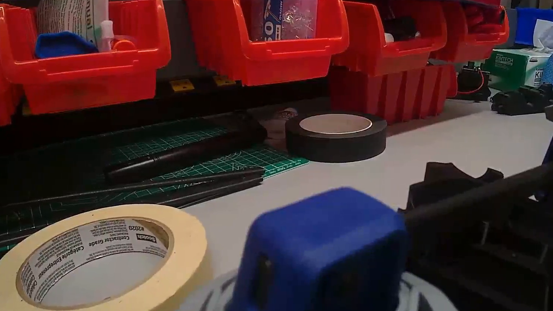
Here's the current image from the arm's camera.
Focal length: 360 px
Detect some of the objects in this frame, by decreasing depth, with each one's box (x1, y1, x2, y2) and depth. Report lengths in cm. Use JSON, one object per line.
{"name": "red plastic bin", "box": [329, 64, 457, 124], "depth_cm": 47.9}
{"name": "red plastic bin", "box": [431, 2, 510, 62], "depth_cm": 41.7}
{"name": "black tape roll", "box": [285, 112, 387, 163], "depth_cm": 34.8}

